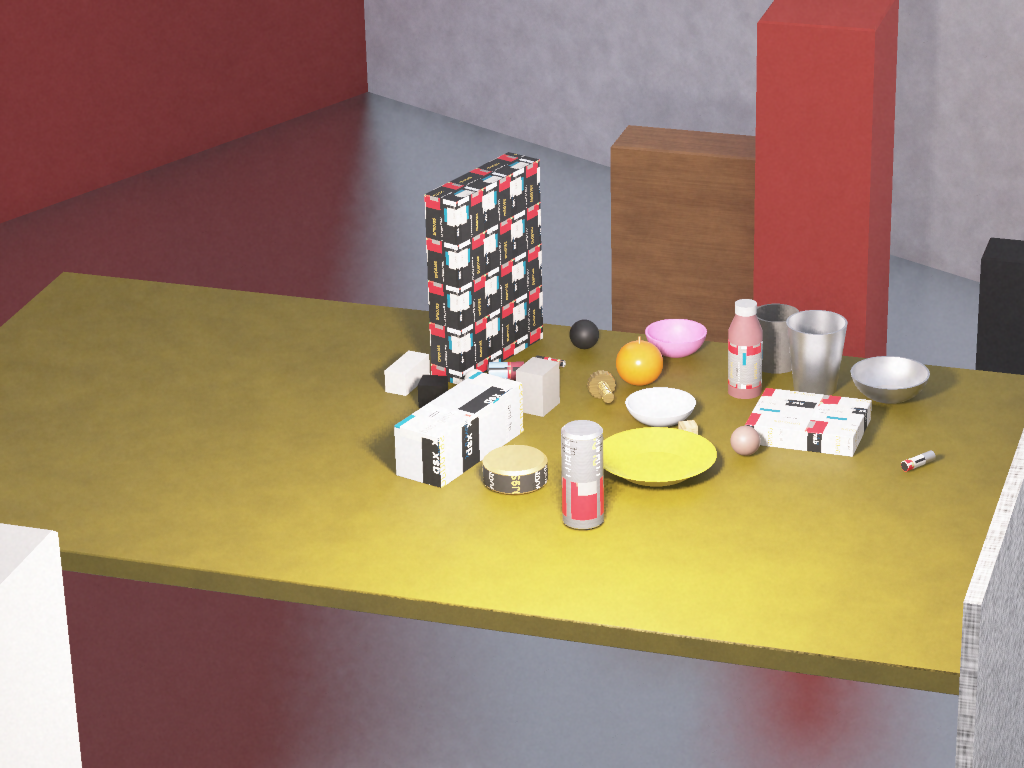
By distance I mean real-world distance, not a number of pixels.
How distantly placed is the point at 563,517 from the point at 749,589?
28.3 cm

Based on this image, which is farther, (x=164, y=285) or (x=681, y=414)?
(x=164, y=285)

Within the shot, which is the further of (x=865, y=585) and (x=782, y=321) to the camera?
(x=782, y=321)

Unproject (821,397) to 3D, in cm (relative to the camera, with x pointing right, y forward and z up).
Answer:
(42.1, 391.6, -1.8)

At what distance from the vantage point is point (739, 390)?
398.1cm

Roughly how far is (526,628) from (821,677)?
172.7 centimetres

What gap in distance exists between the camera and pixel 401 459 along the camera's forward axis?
3.782 m

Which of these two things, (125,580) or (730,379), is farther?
(125,580)

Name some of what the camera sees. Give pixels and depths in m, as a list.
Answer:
- bowl [660, 406]: 3.954 m

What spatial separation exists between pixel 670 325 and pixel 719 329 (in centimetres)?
187.0

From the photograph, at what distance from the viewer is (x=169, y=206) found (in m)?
7.209

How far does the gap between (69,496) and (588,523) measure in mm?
688

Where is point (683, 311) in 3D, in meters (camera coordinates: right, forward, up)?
(0.359, 6.019, 0.152)

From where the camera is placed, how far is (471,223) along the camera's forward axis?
396.5cm

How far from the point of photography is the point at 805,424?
3.842m

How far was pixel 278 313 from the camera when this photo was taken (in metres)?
4.286

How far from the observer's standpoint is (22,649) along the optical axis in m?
2.978

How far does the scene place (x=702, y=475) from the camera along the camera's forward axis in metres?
3.778
